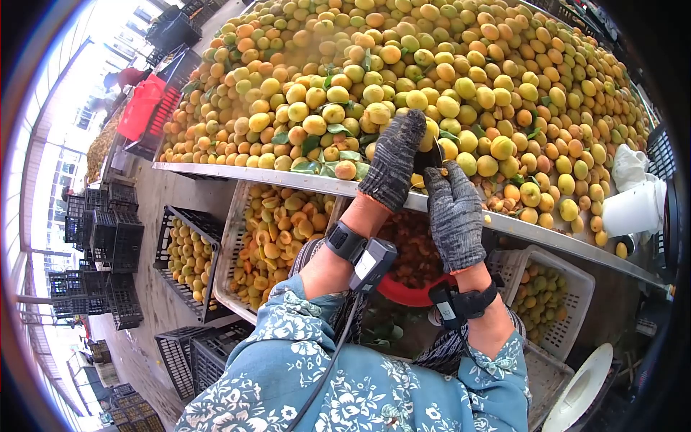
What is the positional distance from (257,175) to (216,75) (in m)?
0.410

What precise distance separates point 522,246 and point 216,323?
140.7 centimetres

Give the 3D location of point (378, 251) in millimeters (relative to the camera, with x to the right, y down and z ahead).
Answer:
(38, 24, 240)

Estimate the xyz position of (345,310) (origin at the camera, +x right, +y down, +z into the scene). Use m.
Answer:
(0.002, 0.144, 0.374)

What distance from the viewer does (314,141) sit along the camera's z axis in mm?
408

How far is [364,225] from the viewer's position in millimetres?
265

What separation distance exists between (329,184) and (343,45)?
1.208ft

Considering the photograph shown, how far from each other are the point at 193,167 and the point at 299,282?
458 mm

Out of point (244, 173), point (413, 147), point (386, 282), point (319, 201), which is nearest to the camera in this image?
point (413, 147)

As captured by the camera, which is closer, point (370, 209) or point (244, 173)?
point (370, 209)

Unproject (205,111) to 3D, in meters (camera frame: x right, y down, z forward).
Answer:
(-0.412, -0.349, 0.493)

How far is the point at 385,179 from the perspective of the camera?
236mm

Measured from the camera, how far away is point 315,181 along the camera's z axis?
1.232ft

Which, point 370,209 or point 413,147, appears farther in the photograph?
point 370,209

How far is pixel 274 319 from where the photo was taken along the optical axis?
0.256m

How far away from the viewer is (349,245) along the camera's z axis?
10.61 inches

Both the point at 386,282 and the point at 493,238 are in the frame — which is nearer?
the point at 386,282

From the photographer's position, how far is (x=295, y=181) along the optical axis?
385mm

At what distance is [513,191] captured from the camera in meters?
0.308

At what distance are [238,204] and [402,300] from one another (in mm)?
564

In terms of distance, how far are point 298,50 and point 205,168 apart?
0.409 meters

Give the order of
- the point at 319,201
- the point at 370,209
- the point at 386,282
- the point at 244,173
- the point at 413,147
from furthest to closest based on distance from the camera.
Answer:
1. the point at 319,201
2. the point at 386,282
3. the point at 244,173
4. the point at 370,209
5. the point at 413,147

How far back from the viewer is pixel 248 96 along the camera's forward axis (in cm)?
45.1
